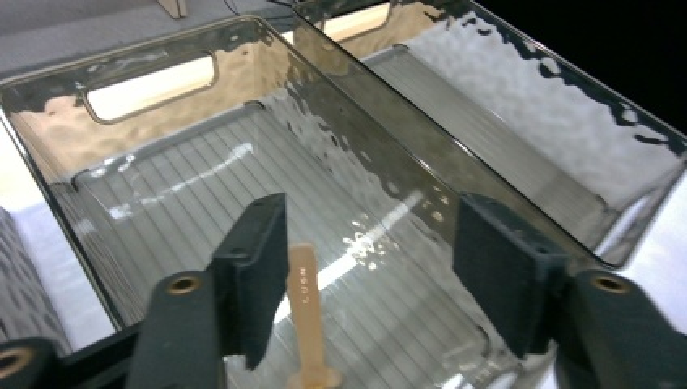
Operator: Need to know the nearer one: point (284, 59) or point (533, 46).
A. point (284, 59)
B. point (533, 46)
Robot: A
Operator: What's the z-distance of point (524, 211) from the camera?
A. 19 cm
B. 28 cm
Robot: A
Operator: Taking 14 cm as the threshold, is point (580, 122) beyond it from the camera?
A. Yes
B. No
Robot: A
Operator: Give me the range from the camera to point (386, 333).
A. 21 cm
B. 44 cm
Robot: A
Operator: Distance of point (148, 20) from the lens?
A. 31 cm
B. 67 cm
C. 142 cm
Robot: C
